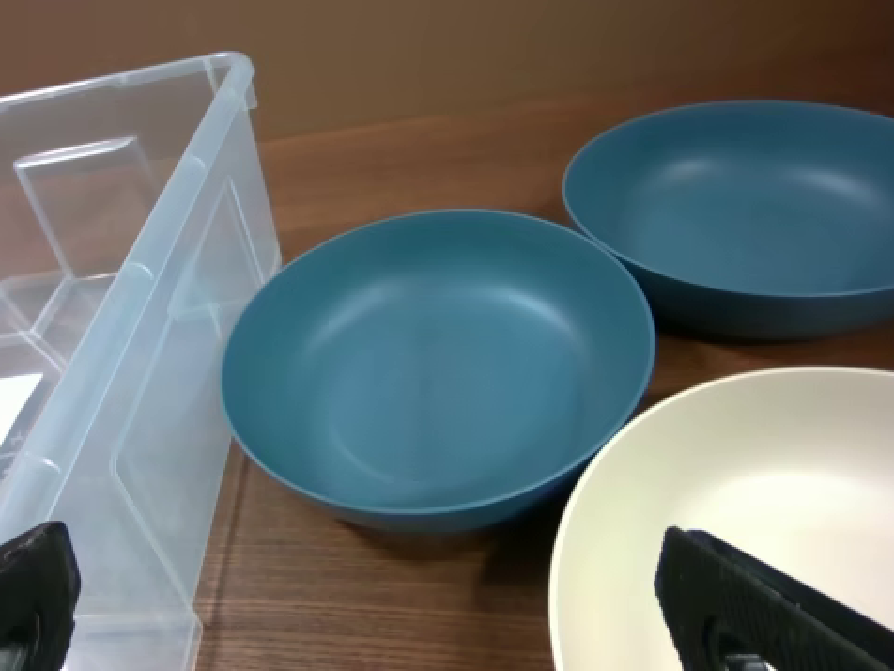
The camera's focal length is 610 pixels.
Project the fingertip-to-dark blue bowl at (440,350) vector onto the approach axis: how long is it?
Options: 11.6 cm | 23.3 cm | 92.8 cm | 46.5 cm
23.3 cm
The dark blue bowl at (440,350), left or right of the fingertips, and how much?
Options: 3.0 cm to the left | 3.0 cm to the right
3.0 cm to the right
